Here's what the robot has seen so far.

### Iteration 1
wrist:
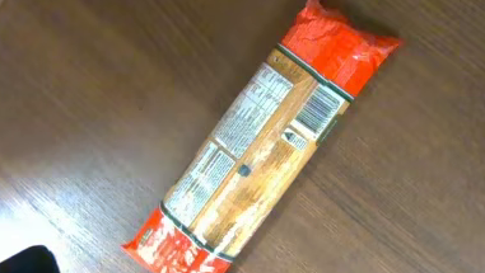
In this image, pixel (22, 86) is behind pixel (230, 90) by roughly 0.064 metres.
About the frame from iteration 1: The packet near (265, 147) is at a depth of 0.358 metres.

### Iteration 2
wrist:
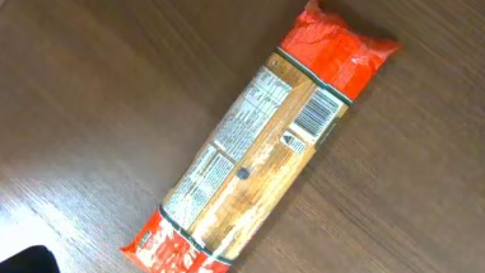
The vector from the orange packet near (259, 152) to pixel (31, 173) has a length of 0.254 metres.
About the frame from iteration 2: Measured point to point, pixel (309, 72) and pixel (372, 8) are 0.089 metres apart.
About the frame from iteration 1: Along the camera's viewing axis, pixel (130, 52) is 0.427 metres out.

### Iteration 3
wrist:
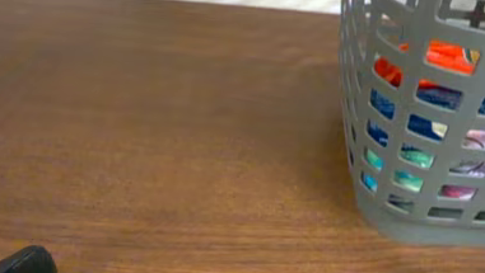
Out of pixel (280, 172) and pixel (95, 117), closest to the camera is pixel (280, 172).
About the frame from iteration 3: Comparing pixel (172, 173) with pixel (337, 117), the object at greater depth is pixel (337, 117).
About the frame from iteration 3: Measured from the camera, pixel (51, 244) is 0.299 metres away.
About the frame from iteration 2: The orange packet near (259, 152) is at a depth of 0.360 metres.
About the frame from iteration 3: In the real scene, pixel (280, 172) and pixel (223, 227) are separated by 0.072 metres, point to point.
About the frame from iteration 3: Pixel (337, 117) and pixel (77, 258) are 0.253 metres apart.
